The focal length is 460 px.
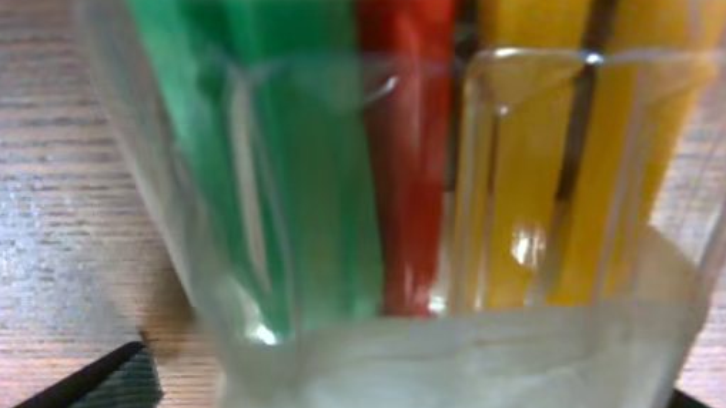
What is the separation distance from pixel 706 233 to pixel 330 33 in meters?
0.072

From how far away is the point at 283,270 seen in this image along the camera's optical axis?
80 mm

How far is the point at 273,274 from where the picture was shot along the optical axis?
0.263 feet

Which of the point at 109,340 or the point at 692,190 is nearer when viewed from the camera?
the point at 692,190

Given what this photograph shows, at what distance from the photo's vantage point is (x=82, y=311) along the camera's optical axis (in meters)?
0.092

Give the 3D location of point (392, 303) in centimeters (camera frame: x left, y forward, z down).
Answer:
(-0.5, 8.3, 1.8)

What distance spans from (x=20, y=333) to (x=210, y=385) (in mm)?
41

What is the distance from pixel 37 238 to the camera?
0.271 feet

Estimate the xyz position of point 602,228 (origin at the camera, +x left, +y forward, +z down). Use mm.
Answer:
(-40, 77, 4)

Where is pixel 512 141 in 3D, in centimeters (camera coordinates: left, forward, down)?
(-2.2, 6.8, -0.9)

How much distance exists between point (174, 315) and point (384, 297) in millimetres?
43

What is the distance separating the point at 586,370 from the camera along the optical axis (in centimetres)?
9.0

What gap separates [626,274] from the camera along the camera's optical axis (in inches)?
3.23

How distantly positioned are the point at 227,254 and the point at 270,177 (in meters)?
0.018

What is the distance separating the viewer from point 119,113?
2.69 inches

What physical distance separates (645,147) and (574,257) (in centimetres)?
2.1

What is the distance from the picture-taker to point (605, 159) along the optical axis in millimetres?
71

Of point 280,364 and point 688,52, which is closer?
point 688,52

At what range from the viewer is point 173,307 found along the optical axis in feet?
0.299

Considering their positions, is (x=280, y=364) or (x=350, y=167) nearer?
(x=350, y=167)

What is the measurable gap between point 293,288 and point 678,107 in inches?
2.62
